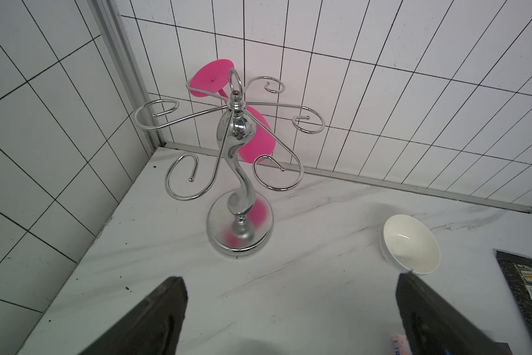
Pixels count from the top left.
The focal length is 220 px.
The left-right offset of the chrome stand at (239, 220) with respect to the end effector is 9.2 cm left.
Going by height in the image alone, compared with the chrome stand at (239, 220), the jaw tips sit lower.
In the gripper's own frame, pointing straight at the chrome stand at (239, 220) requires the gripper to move down.
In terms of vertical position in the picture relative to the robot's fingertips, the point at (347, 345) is further down.
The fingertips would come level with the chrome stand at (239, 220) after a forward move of 30.4 cm.
